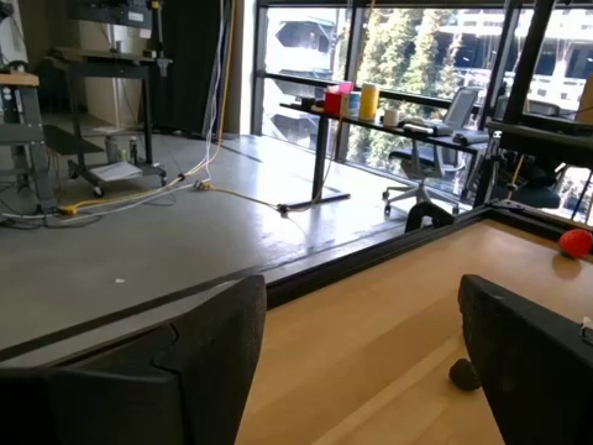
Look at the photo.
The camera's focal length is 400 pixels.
**Question:** The surface at (232, 147) — depth?
**Answer:** about 4.40 m

**Question:** In this picture, how far from the camera is the surface at (528, 415)?
**Answer:** about 0.07 m

**Question:** Tell me how far into the scene the surface at (362, 21) sits, measured from the camera.
**Answer:** about 3.68 m

**Question:** Which of the two, the surface at (187, 160) or the surface at (190, 255), is further from the camera?
**Answer:** the surface at (187, 160)

**Question:** What depth would a depth sensor at the camera report for the surface at (304, 171)?
**Answer:** about 3.86 m

**Question:** How much distance separates the camera from the surface at (439, 52)?
**Answer:** about 3.26 m

**Question:** Tell me how far it is between the surface at (362, 21) and the surface at (528, 415).
**Answer:** about 4.12 m

**Question:** I'd like to know the distance between the surface at (439, 52) and the surface at (304, 171).
**Answer:** about 1.57 m

